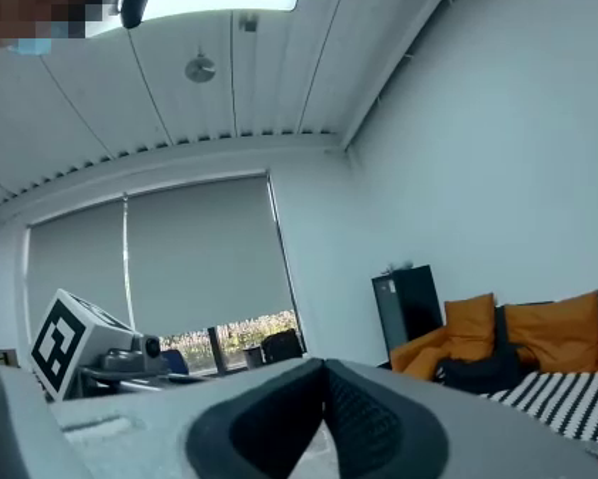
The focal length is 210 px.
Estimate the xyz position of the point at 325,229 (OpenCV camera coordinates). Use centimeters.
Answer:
(28.6, -10.8, 227.7)

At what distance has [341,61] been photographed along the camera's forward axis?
1600 mm

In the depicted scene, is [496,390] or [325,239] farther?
[325,239]

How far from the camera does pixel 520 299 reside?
0.872 m

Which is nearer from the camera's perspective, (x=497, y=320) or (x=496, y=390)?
(x=496, y=390)

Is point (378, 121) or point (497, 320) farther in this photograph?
point (378, 121)

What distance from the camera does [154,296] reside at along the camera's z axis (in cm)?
196.4

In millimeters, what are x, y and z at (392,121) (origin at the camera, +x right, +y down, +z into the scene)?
(881, -1164, 1836)

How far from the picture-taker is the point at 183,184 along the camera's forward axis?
2.276m

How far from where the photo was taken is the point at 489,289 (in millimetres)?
1096

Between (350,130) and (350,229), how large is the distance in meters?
1.156

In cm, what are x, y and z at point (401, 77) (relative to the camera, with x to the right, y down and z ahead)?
(89.8, -152.1, 160.4)

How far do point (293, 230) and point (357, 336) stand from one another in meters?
1.264

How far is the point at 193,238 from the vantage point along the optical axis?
2192 millimetres

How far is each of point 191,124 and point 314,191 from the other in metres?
1.485

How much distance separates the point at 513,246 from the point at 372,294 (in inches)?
55.77

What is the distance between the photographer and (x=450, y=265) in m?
1.410

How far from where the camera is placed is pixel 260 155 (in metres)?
2.438

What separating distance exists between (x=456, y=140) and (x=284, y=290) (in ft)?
6.631

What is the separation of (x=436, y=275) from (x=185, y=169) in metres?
2.750

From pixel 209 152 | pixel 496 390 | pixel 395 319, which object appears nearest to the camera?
pixel 496 390

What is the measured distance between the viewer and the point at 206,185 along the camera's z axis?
2.382 metres

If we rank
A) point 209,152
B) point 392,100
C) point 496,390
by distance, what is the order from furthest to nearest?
1. point 209,152
2. point 392,100
3. point 496,390
